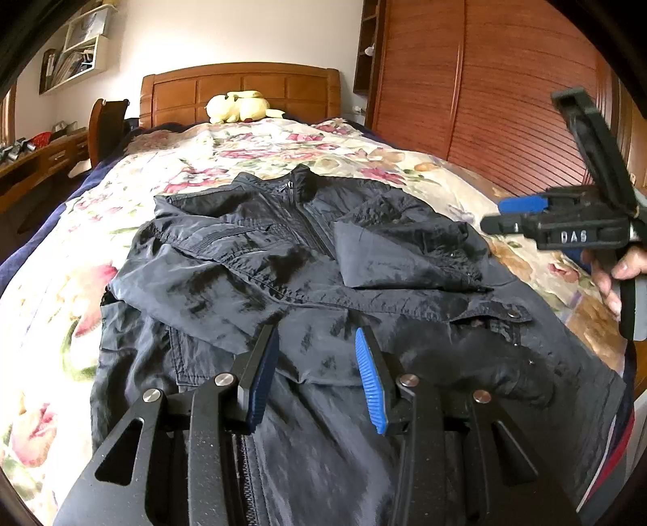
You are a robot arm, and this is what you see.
Let me know the depth of the slatted wooden wardrobe at [485, 101]. (in cm)
63.7 cm
What's the range from the camera to the surface at [299, 271]? (in cm)
26.2 cm
Point to the black jacket.
[283, 259]
yellow plush toy visible? Reply YES or NO.
YES
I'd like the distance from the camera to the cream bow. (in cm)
I don't see the cream bow anywhere in the frame.
Depth check: is the surface at [447, 151] in front of the surface at [373, 90] from the camera's point of view? Reply YES or NO.
YES
